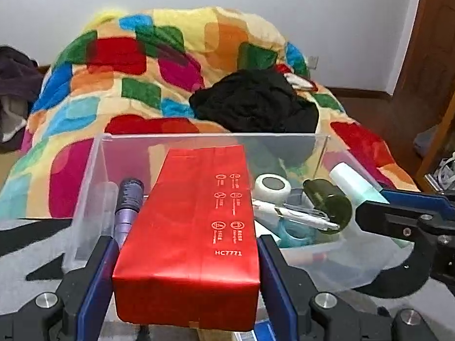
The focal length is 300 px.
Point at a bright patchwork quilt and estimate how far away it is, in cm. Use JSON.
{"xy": [128, 76], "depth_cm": 70.7}
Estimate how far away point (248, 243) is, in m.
0.108
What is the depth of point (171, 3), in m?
1.493
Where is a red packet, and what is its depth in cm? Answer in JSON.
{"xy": [185, 268], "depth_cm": 9.6}
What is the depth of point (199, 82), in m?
0.810
